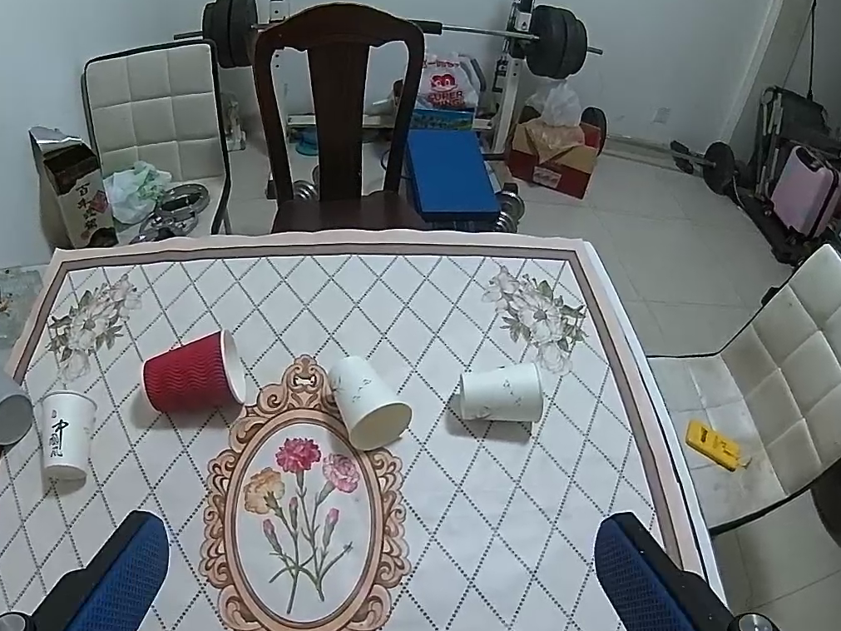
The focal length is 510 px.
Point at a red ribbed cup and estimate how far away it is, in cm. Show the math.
Location: (192, 372)
Edge pixels: (181, 345), (203, 413)
Size in pixels = sqrt((203 - 181)^2 + (413 - 345)^2) = 71 px
True size: about 8.0 cm
Depth = focal length * true size / size in pixels = 510 * 8.0 / 71 = 57.5 cm
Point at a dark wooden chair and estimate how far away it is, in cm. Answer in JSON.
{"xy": [340, 121], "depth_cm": 119.4}
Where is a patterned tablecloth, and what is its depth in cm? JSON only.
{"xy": [469, 553], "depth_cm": 50.0}
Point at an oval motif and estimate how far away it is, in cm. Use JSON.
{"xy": [302, 525], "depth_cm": 51.0}
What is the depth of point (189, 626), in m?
0.437
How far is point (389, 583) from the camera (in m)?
0.479
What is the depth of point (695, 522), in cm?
51.8
